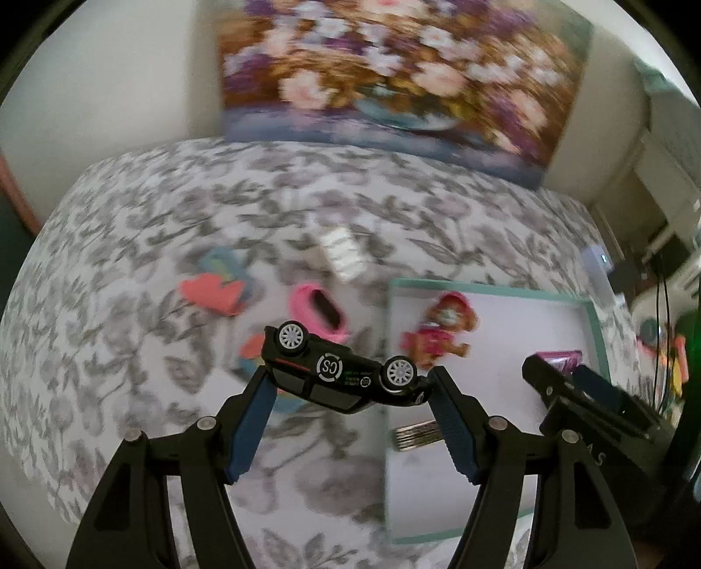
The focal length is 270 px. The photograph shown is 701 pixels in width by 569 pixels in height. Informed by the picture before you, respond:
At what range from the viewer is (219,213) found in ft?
1.011

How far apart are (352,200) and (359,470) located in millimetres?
304

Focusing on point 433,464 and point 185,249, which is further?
point 185,249

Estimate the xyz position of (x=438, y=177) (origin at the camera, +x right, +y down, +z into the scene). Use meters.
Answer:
(0.140, -0.193, 0.374)

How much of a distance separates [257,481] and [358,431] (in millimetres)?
99

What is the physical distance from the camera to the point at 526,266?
1.003 feet

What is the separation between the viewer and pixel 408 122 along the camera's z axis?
353 mm

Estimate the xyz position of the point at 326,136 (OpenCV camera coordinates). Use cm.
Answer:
(-3.8, -27.3, 38.8)

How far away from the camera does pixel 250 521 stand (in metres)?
0.159

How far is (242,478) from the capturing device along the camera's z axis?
0.587ft

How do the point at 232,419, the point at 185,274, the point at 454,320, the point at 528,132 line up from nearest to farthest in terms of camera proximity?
the point at 232,419, the point at 454,320, the point at 185,274, the point at 528,132

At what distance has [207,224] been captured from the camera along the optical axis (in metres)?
0.298

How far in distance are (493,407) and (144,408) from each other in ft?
1.123

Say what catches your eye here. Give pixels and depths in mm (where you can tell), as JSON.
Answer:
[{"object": "flower painting", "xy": [394, 79], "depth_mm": 297}, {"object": "black toy car", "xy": [342, 372], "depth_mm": 93}, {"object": "comb", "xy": [416, 436], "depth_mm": 192}, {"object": "green-rimmed white tray", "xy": [598, 333]}, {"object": "white clip", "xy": [344, 256], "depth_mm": 245}, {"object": "pink toy car", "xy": [318, 311]}]

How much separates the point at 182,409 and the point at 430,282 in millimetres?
264

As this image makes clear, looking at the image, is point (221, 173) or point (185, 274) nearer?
point (185, 274)

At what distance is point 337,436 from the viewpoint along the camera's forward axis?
0.673ft

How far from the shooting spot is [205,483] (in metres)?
0.045
